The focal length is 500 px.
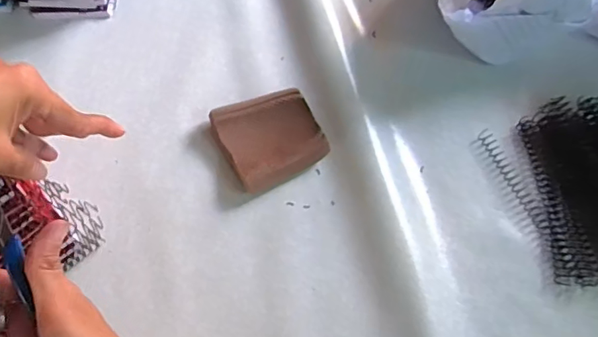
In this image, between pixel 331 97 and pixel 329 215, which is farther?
pixel 331 97

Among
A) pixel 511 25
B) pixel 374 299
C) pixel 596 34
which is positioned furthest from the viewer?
pixel 596 34

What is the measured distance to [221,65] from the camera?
19.93 inches

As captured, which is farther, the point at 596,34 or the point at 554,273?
the point at 596,34

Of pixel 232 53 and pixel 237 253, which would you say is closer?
pixel 237 253

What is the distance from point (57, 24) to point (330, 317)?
405mm

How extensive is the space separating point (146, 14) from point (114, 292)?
298 mm

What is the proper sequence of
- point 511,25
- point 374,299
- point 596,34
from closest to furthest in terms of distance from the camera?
point 374,299, point 511,25, point 596,34

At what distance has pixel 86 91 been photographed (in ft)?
1.55

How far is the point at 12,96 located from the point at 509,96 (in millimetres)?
449

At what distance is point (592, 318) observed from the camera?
43.6 centimetres

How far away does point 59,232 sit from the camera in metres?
0.28

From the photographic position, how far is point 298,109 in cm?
46.3

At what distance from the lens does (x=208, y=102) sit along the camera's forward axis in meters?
0.48

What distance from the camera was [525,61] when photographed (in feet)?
1.75

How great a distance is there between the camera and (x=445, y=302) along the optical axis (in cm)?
42.1

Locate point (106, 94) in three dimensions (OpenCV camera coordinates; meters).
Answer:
(-0.190, -0.073, 0.475)

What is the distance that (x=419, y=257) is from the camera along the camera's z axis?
0.43 m

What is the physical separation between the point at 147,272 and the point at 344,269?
0.17 m

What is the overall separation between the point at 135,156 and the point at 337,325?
23.2 centimetres

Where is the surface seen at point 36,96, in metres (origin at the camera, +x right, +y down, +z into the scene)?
(-0.146, -0.040, 0.262)

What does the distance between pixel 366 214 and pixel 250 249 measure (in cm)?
10.6

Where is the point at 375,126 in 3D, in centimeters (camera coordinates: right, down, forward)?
(7.1, -3.9, 48.4)
